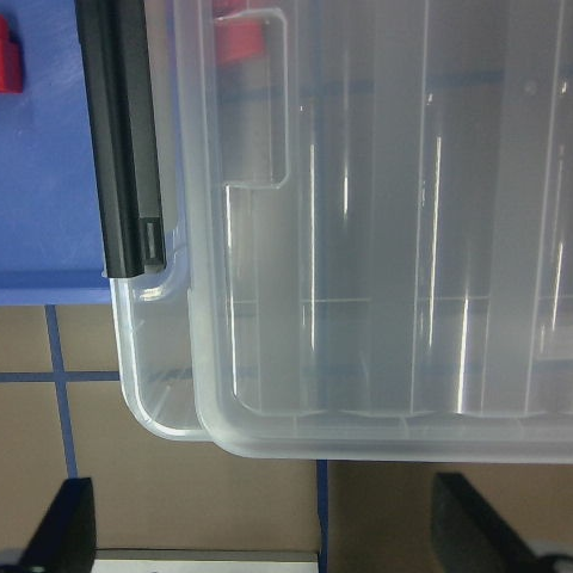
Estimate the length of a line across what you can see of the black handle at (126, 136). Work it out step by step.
Actual size ≈ 3.0 cm
Endpoints: (92, 140), (154, 134)
Size in pixels = √((154 - 92)² + (140 - 134)²) = 62 px
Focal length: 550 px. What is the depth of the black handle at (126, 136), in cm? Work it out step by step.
Depth = focal length × actual size / size in pixels = 550 × 3.0 / 62 = 26.6 cm
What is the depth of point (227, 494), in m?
0.50
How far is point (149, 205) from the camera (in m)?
0.27
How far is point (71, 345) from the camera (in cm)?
48.4
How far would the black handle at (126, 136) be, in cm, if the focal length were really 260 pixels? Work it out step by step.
Depth = focal length × actual size / size in pixels = 260 × 3.0 / 62 = 12.6 cm
